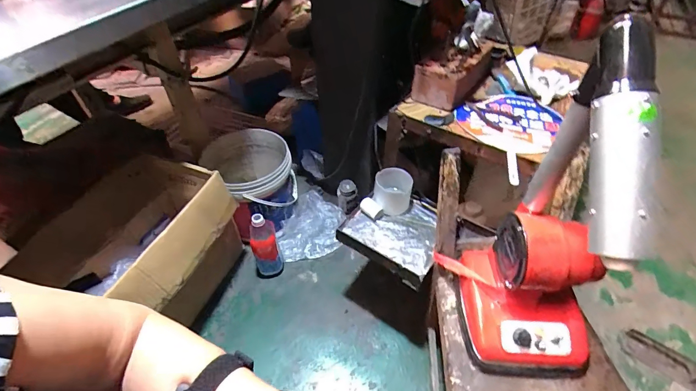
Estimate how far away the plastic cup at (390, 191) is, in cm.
86.0
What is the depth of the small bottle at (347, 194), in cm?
113.7
